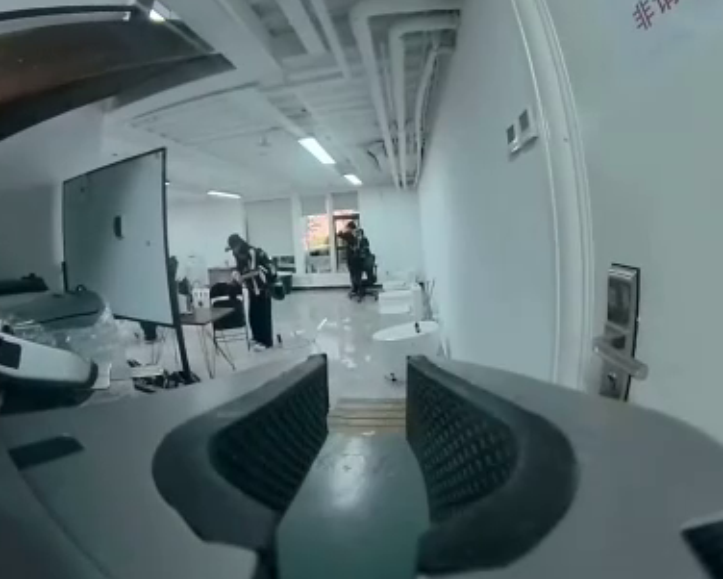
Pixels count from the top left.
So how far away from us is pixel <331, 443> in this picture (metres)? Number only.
1.812

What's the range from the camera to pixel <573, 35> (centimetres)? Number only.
33.2

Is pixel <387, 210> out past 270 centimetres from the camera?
Yes.

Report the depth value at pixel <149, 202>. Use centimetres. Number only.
123.8

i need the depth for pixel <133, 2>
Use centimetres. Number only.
144.6

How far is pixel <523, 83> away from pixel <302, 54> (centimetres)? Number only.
151.2

